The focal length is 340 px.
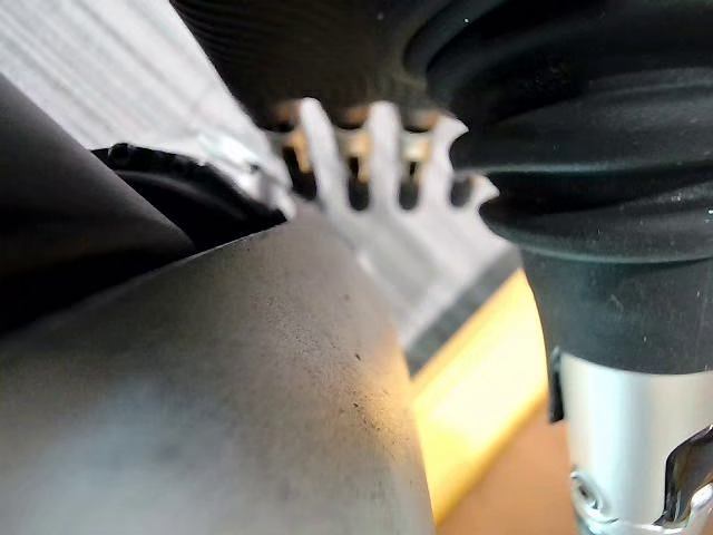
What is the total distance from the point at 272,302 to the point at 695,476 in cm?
9.5

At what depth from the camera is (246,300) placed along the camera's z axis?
71mm

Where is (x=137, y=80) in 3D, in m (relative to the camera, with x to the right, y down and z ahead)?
(-0.315, -0.270, 0.459)

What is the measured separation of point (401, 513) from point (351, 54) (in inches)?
3.66

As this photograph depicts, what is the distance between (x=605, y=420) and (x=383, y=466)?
4.4cm

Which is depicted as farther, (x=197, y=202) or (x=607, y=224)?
(x=197, y=202)

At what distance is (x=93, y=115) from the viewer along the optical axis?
0.458 metres

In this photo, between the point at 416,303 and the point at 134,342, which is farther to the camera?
the point at 416,303

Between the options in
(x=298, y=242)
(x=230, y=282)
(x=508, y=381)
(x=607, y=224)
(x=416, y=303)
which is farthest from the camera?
(x=416, y=303)

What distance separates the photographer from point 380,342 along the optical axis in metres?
0.107

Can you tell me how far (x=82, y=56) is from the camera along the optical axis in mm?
439

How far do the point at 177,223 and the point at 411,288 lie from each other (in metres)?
0.547

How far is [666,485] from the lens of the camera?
0.068 meters

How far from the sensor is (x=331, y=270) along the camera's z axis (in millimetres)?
110

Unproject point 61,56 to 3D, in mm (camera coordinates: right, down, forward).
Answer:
(-402, -291, 434)

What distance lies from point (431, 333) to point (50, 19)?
73.6 centimetres

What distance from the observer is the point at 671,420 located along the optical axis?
58 millimetres

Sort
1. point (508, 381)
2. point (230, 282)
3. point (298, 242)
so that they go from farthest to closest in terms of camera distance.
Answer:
point (508, 381), point (298, 242), point (230, 282)

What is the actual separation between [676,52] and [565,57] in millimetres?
12

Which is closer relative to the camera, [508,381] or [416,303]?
[508,381]

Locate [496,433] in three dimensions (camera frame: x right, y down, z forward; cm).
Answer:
(19.3, 23.2, 50.6)

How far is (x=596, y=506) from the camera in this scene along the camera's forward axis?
82 mm

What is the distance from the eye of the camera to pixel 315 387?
70 millimetres
